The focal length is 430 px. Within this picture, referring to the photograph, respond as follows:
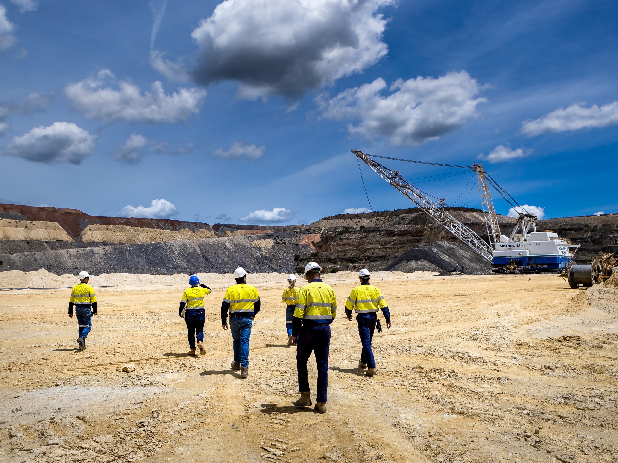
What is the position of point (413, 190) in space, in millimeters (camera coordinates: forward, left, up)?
(56535, -13887, 5440)

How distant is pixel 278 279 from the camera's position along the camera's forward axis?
152 ft

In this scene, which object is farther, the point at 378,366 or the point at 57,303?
the point at 57,303

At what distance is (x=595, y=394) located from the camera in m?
6.00

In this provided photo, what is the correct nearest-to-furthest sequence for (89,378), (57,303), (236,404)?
(236,404) → (89,378) → (57,303)

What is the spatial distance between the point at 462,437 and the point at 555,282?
30518 millimetres

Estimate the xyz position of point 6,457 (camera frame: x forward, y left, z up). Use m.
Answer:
(4.37, 3.00, -2.26)

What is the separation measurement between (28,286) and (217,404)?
35.8 m

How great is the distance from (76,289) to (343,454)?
786 centimetres

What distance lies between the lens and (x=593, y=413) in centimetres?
531

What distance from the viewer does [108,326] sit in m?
14.6

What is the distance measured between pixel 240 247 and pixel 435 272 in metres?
32.7

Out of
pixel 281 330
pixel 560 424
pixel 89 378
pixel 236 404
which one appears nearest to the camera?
pixel 560 424

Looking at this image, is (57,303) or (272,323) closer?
(272,323)

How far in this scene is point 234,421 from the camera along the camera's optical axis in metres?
5.28

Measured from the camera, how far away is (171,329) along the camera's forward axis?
1364cm

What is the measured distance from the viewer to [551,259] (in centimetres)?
4266

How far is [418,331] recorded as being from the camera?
39.3 feet

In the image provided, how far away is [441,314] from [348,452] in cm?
1208

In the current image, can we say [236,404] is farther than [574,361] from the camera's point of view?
No

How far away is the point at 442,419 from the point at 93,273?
2000 inches

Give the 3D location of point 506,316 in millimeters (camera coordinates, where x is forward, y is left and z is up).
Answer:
(14129, -6551, -2847)

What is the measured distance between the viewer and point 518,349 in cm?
916
